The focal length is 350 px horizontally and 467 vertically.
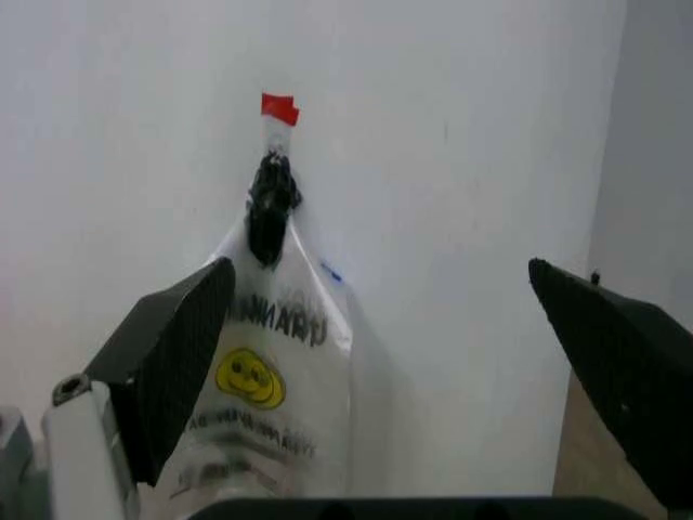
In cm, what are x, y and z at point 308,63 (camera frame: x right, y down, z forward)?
(-5.4, -23.2, 54.1)

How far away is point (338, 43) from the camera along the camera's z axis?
1.761ft

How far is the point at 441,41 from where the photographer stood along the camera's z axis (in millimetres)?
532

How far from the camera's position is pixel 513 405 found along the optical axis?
0.576 metres

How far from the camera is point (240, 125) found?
552 millimetres

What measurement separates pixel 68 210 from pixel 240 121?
0.309 m

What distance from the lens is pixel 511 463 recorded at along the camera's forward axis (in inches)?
22.99

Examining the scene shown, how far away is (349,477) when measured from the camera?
1.933 ft

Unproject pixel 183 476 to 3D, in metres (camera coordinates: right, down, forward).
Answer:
(-0.248, 0.248, 0.542)

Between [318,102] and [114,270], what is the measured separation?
395 millimetres

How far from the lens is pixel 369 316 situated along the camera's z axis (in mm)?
570

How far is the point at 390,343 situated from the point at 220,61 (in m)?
0.431

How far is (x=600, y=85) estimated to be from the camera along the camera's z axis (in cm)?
53.2

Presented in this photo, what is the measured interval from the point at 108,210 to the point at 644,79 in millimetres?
881

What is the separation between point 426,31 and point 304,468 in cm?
53.0

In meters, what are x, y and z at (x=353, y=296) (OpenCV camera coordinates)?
(0.017, 0.040, 0.568)

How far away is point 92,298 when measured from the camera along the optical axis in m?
0.581

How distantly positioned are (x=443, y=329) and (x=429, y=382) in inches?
2.76
